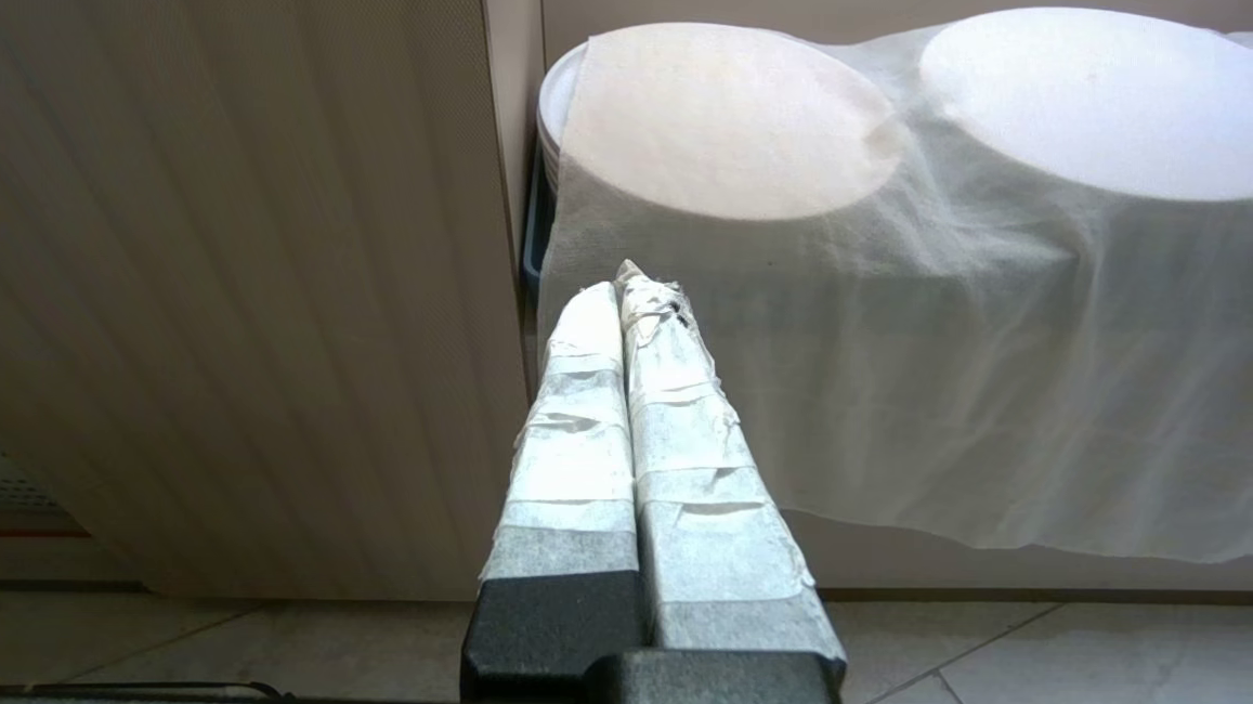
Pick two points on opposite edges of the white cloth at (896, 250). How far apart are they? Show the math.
Actual size ≈ 36.5 cm
Endpoints: (896, 35), (896, 525)
Size in pixels = 525 - 35 = 490 px
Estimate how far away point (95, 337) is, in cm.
42.9
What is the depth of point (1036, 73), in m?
0.468
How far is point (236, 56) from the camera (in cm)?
29.8
